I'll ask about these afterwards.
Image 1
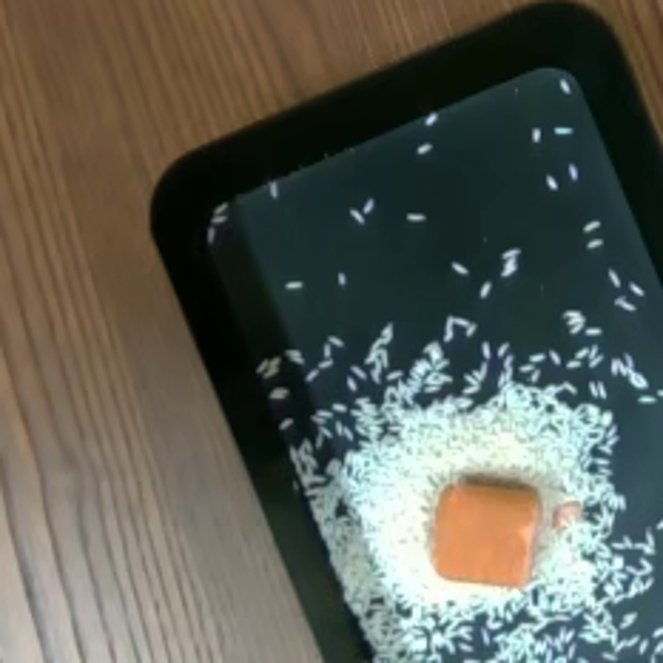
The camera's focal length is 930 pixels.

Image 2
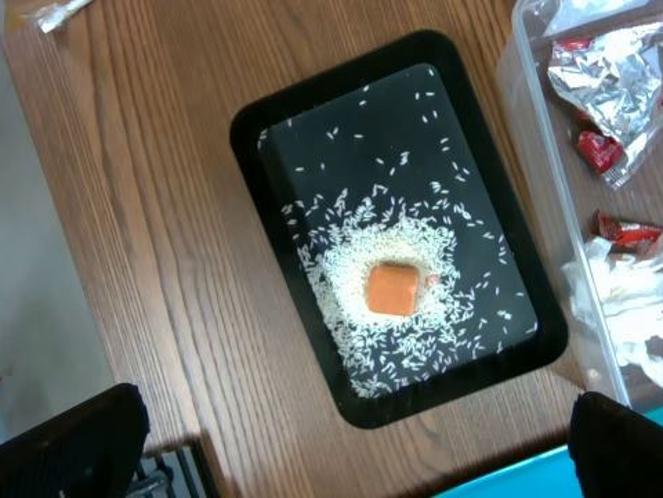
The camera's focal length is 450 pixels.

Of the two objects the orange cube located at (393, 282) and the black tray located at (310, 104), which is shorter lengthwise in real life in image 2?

the orange cube

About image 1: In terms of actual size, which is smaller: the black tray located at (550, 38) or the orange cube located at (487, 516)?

the orange cube

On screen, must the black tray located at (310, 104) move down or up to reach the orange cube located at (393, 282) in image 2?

down

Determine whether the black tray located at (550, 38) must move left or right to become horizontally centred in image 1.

left

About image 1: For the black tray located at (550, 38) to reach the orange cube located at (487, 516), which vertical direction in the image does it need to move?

down

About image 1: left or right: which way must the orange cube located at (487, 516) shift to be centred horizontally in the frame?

left

